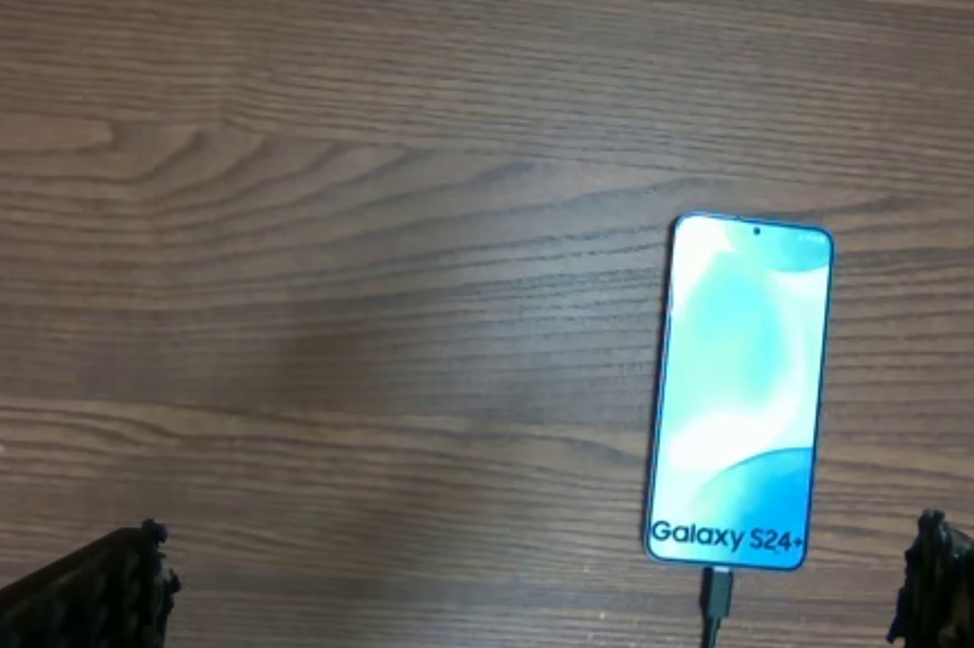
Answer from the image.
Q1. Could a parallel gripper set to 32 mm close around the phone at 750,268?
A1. Nope.

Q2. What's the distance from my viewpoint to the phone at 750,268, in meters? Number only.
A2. 0.329

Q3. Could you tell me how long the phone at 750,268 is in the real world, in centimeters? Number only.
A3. 15.6

